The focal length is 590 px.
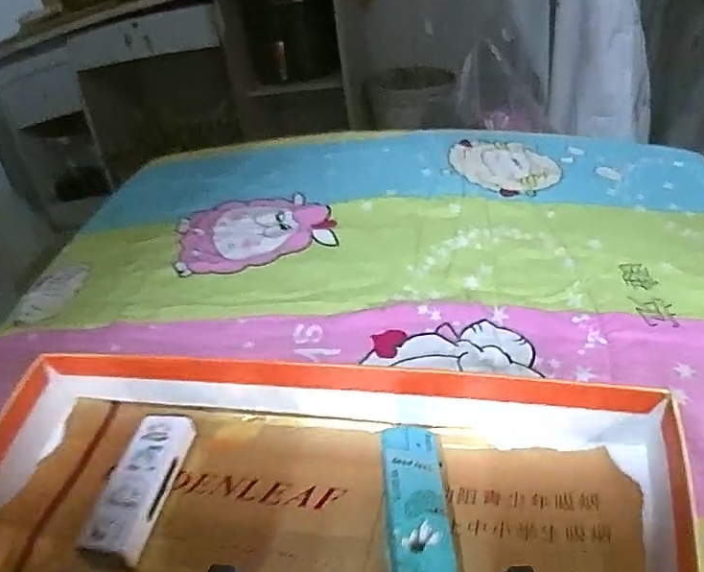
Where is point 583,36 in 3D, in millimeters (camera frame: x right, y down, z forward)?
(514, -604, 1221)

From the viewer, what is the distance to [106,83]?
5.676 ft

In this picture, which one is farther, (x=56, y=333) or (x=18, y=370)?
(x=56, y=333)

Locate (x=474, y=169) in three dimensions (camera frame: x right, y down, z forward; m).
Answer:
(0.093, -0.094, 0.453)

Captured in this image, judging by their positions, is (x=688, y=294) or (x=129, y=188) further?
(x=129, y=188)

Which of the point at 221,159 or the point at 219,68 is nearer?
the point at 221,159

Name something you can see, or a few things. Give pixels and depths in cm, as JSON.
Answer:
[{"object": "teal box", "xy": [421, 522], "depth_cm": 19.5}]

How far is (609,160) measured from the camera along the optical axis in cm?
45.9

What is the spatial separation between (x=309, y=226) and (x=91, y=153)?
1780 mm

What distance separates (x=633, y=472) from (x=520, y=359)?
8.5 cm

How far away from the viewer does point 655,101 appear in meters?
1.40

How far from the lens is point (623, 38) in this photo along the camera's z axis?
116.7cm

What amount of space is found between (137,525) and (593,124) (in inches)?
54.10

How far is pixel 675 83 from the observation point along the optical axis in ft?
4.36

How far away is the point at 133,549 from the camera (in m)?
0.20

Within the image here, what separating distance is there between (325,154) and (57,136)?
1.74 metres

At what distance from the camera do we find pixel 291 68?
1.66 meters

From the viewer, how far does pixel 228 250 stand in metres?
0.40
